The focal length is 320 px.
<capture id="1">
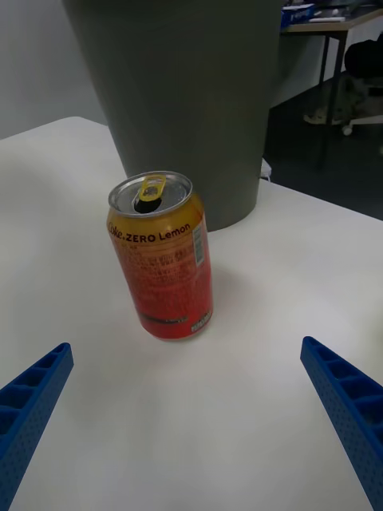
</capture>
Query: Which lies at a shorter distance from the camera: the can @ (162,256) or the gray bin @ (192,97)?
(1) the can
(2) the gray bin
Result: 1
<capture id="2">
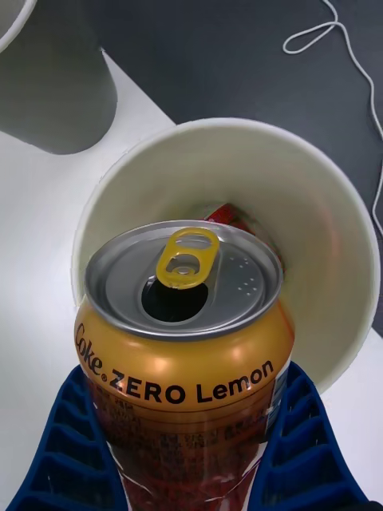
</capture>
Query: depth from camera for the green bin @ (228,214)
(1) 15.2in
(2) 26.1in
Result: 1
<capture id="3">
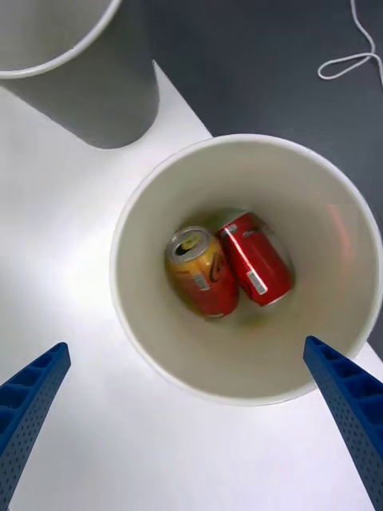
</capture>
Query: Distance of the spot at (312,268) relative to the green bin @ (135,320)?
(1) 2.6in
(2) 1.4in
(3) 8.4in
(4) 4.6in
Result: 3
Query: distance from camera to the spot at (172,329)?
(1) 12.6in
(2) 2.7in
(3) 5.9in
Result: 1
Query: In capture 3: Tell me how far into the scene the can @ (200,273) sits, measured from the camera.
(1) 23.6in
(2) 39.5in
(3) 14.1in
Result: 3
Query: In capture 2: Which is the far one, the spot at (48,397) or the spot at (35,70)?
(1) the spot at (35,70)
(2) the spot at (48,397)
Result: 2
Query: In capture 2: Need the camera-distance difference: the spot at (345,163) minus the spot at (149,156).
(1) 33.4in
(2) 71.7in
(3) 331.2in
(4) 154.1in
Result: 1
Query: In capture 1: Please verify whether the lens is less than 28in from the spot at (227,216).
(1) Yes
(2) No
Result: 1
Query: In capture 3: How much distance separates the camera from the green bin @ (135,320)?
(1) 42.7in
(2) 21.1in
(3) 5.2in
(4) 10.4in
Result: 4
